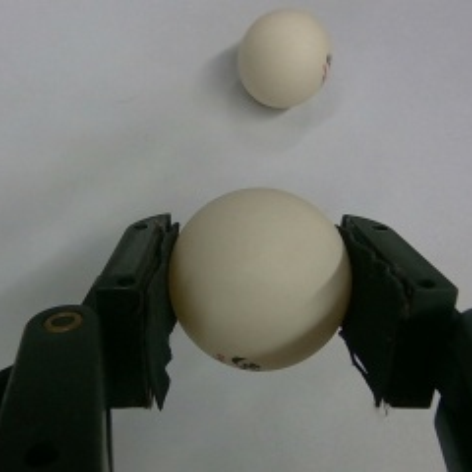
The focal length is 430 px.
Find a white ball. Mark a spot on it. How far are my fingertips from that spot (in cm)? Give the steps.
Where the fingertips would meet: at (252, 264), depth ~ 11.4 cm
White ball: at (284, 58), depth ~ 17.1 cm
Forward = object depth - fingertip depth = 17.1 - 11.4 = 5.7 cm
Right of the fingertips ~ 1.8 cm
Down from the fingertips ~ -7.9 cm
Straight-line distance = sqrt(forward**2 + right**2 + down**2) = sqrt(5.7**2 + 1.8**2 + (-7.9)**2) = 9.9 cm
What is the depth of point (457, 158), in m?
0.206
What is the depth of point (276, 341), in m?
0.074
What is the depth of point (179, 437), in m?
0.161
